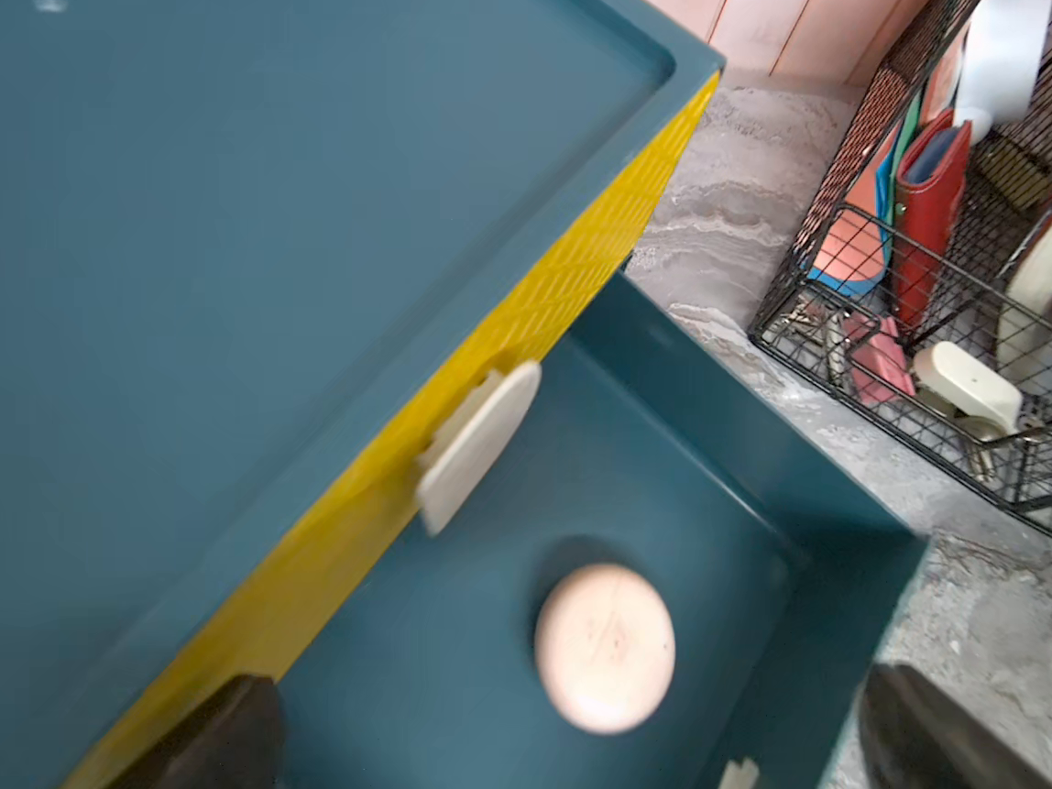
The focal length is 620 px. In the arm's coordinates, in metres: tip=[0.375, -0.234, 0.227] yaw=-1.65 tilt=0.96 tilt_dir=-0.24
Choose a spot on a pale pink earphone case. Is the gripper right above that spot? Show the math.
Pale pink earphone case: pixel (602, 647)
Going straight down, the gripper lands at: (486, 687)
Offset right in the image ≈ 0.034 m
Offset up in the image ≈ 0.011 m
Image right, in the arm's axes = (cos(yaw), sin(yaw)) = (cos(-1.65), sin(-1.65)) = (-0.079, -0.997)
Image up, in the arm's axes = (-sin(yaw), cos(yaw)) = (0.997, -0.079)
Move = offset right * image right + offset up * image up = 0.034 * (-0.079, -0.997) + 0.011 * (0.997, -0.079) = (0.008, -0.035) m
New position = tip + move = (0.375, -0.234) + (0.008, -0.035) = (0.383, -0.269) m
Length of the move = sqrt(0.008^2 + (-0.035)^2) = 0.036 m
Lined up (within 0.02 m)? 0.036 >= 0.02, so no
